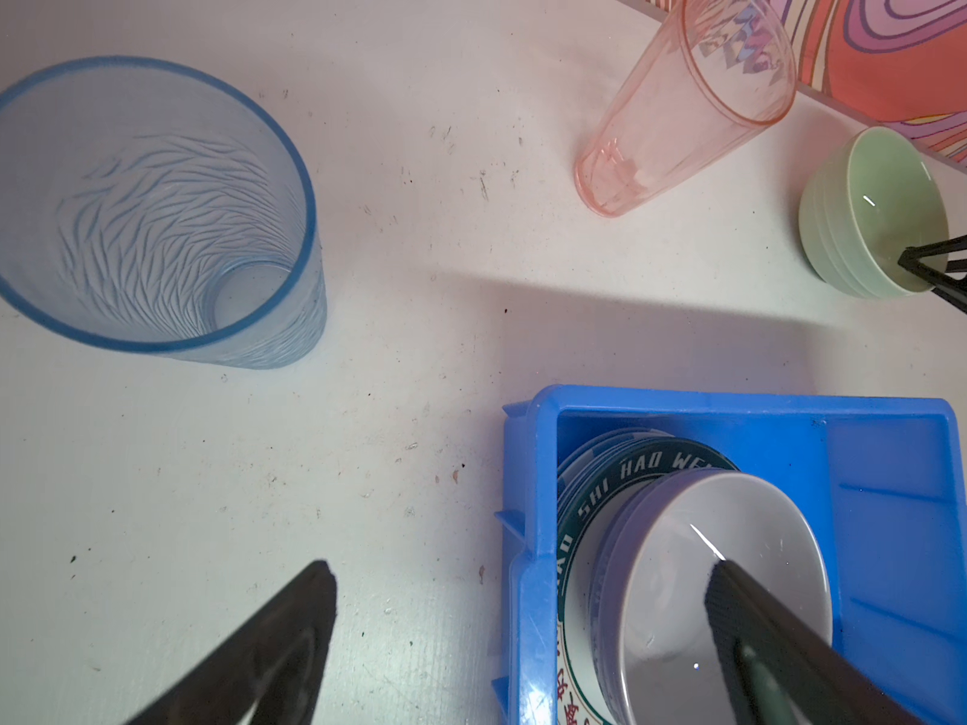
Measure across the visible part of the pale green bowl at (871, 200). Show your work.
Physical size ~ 15.4 cm
Opposite edges: (800, 228), (941, 201)
Size in pixels = sqrt((941 - 800)**2 + (228 - 201)**2) = 144 px
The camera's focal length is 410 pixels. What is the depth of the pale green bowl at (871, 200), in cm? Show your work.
Depth = focal length * physical size / size in pixels = 410 * 15.4 / 144 = 43.8 cm
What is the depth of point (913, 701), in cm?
32.7
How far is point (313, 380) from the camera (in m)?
0.251
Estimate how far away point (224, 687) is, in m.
0.061
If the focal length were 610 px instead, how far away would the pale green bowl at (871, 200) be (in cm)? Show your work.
Depth = focal length * physical size / size in pixels = 610 * 15.4 / 144 = 65.2 cm
